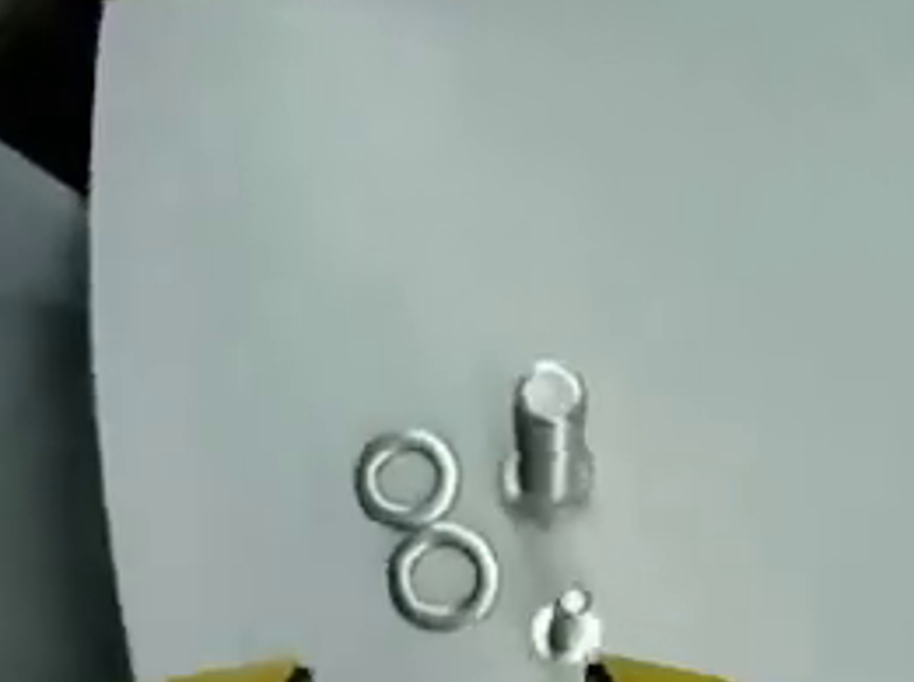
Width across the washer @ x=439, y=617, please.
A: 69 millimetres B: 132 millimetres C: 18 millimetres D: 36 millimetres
D
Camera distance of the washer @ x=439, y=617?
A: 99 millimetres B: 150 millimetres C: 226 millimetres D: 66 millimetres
C
